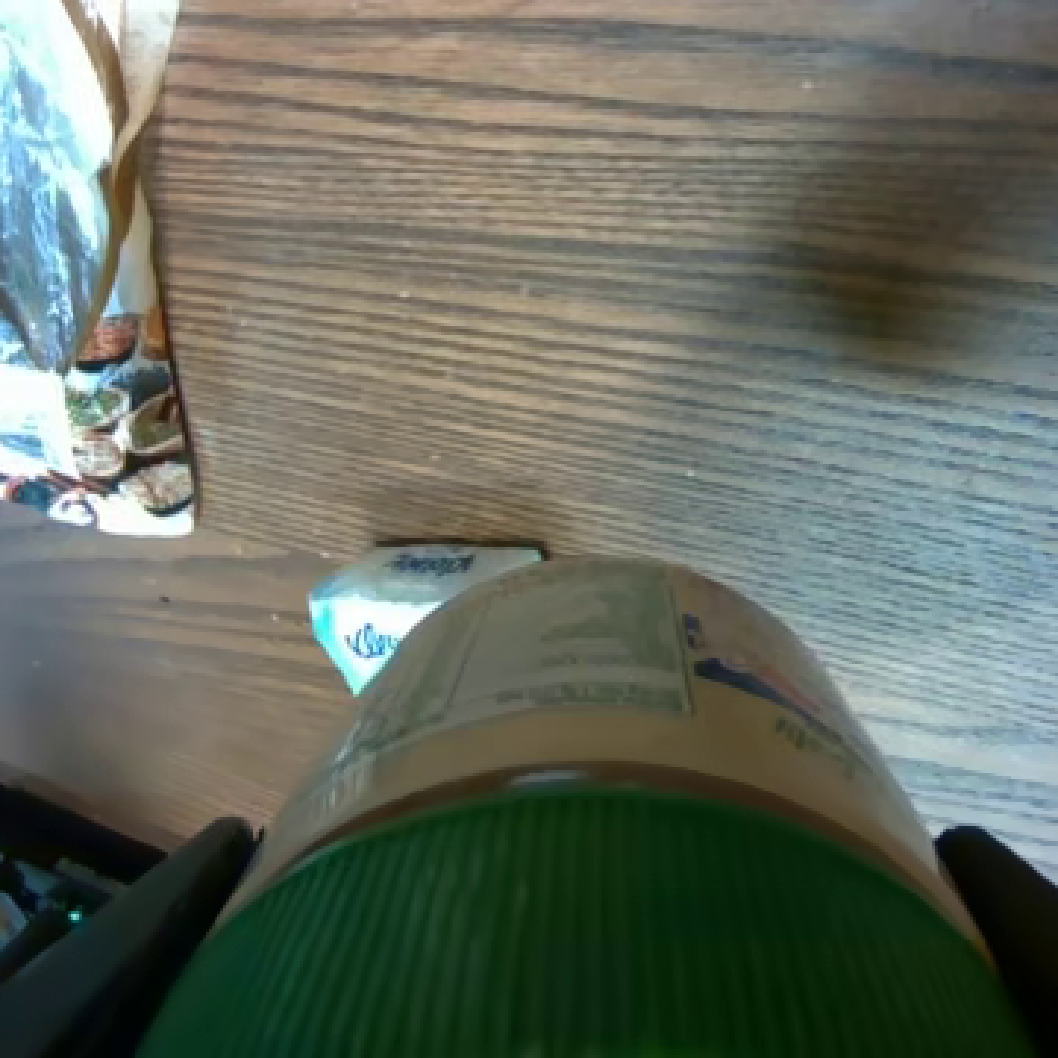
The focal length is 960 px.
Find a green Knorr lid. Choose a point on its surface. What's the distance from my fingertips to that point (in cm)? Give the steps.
Where the fingertips would meet: at (624, 874), depth ≈ 9.5 cm
Green Knorr lid: at (553, 921), depth ≈ 5.8 cm
Ahead = object depth − fingertip depth = 5.8 − 9.5 = -3.7 cm
Right of the fingertips ≈ -0.4 cm
Down from the fingertips ≈ -1.0 cm
Straight-line distance = √(ahead² + right² + down²) = √((-3.7)² + (-0.4)² + (-1.0)²) = 3.9 cm
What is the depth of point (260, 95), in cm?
17.4
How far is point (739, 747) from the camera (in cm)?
7.6
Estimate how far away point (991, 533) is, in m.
0.16
